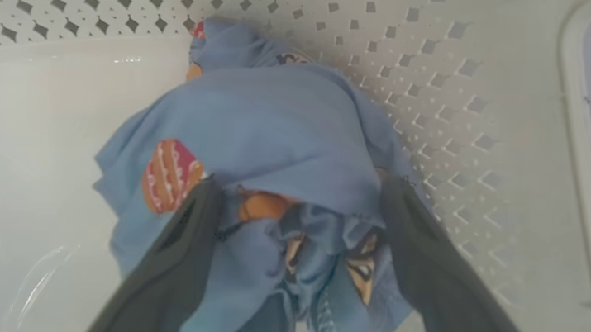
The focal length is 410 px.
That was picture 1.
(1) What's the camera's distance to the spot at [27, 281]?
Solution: around 177 mm
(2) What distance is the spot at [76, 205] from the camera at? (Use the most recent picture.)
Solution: around 176 mm
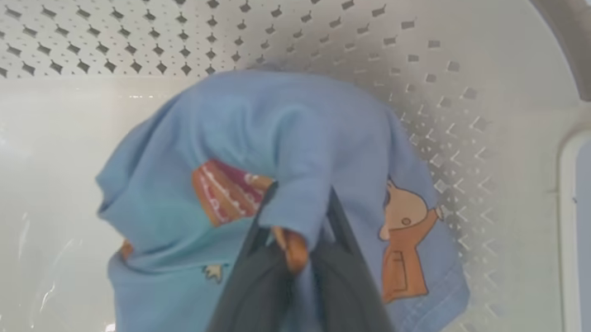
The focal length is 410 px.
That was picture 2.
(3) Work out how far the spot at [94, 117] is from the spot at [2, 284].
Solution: around 86 mm
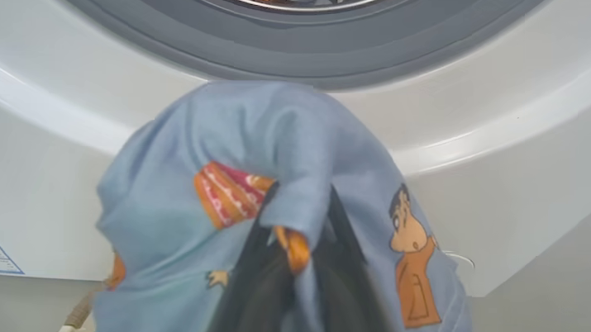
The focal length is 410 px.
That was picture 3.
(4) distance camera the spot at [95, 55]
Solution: around 203 mm
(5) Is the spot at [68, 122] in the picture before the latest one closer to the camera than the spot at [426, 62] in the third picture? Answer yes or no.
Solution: yes
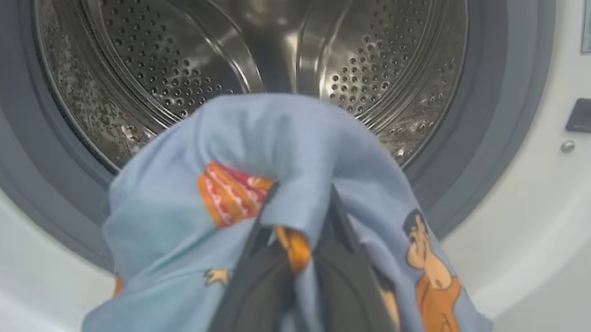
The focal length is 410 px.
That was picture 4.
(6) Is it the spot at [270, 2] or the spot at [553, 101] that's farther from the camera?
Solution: the spot at [270, 2]
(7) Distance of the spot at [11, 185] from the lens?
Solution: around 213 mm
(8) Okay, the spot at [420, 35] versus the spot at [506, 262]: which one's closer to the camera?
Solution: the spot at [506, 262]
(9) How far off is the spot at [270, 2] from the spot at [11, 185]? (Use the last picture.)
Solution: around 321 mm
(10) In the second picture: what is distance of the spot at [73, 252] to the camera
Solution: around 198 mm
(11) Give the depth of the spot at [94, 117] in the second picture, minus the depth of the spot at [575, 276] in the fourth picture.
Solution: -78 mm
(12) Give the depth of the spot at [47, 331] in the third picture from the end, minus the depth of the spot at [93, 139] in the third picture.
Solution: -34 mm
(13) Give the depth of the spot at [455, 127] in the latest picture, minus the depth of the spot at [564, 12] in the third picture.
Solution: 54 mm
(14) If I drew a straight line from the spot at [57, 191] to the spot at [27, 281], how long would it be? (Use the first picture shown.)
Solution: around 40 mm
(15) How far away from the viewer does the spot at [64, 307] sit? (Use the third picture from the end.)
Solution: around 199 mm
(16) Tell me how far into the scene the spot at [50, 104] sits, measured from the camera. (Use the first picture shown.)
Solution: around 159 mm
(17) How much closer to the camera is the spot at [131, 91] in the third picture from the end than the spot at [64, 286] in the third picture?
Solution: 210 mm
